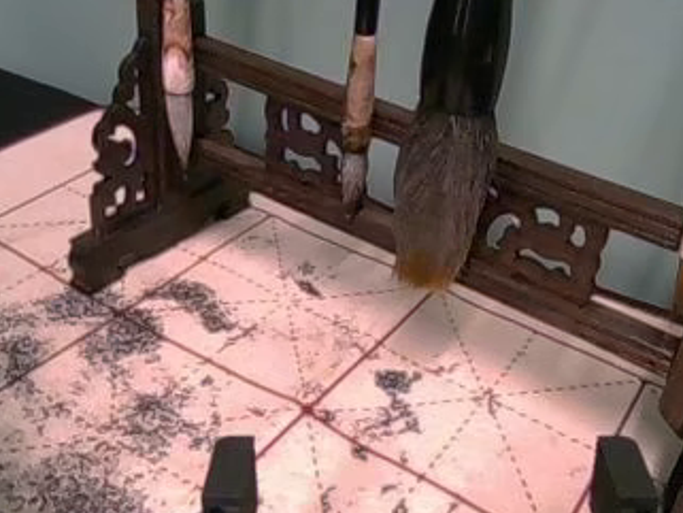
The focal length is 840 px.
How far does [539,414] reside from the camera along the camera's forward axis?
0.32m

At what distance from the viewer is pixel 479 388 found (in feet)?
1.09

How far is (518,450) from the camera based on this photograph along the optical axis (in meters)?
0.31

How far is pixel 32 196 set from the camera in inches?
16.84

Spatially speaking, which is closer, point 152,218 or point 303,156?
point 303,156

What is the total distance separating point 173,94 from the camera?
0.33m

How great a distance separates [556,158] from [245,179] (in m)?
0.14

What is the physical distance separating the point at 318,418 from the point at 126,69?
160 millimetres

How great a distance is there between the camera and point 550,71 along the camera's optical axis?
364mm

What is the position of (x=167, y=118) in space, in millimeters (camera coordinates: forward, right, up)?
(363, -75, 60)

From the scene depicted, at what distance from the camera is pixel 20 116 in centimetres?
49.5

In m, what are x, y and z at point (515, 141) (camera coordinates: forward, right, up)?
(0.385, 0.082, 0.054)

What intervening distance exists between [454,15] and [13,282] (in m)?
0.24

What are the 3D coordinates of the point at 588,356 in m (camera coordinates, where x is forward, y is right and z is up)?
(0.349, 0.104, -0.042)

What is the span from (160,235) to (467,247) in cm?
16.7

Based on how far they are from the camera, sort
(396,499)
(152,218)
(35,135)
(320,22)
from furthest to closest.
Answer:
(35,135) → (320,22) → (152,218) → (396,499)

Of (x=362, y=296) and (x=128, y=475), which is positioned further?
(x=362, y=296)

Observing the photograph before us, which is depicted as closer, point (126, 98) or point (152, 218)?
point (126, 98)

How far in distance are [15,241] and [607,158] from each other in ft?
0.90

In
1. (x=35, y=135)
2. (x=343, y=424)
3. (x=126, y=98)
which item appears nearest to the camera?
(x=343, y=424)

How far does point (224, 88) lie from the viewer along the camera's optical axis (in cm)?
34.8

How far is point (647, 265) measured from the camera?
349mm

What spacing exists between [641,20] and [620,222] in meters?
0.12
